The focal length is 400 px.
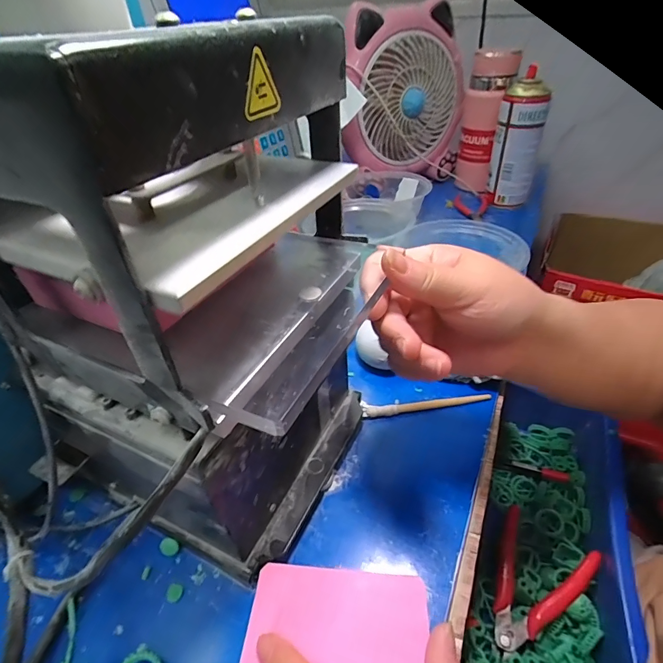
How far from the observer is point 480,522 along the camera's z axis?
0.868ft

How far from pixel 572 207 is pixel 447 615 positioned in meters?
0.957

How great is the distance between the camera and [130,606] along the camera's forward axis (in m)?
0.235

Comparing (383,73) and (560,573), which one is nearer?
(560,573)

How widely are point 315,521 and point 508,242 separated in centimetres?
34.6

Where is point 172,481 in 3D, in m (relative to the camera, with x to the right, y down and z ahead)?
(-0.061, 0.057, 0.152)

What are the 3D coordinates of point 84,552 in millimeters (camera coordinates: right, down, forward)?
(-161, 144, 260)

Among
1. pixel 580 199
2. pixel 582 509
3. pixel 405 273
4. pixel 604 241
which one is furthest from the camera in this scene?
pixel 580 199

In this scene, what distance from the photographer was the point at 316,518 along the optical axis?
26.9cm

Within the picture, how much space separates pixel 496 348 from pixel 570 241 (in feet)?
2.344

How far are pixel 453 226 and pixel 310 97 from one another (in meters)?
0.344

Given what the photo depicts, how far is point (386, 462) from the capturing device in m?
0.301

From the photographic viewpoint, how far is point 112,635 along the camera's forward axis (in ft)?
0.735

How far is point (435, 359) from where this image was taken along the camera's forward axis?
197mm

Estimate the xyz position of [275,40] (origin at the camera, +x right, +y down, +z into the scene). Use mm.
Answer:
(-20, -103, 141)

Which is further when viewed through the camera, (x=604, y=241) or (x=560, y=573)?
(x=604, y=241)

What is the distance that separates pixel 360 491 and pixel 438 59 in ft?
2.100

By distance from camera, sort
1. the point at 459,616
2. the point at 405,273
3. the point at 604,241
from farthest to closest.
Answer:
1. the point at 604,241
2. the point at 459,616
3. the point at 405,273

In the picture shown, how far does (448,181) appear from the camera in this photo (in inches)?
27.64

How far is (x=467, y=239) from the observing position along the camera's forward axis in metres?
0.465

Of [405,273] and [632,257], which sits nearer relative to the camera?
[405,273]

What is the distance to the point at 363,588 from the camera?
21.7cm

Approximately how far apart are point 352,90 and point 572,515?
1.860 ft
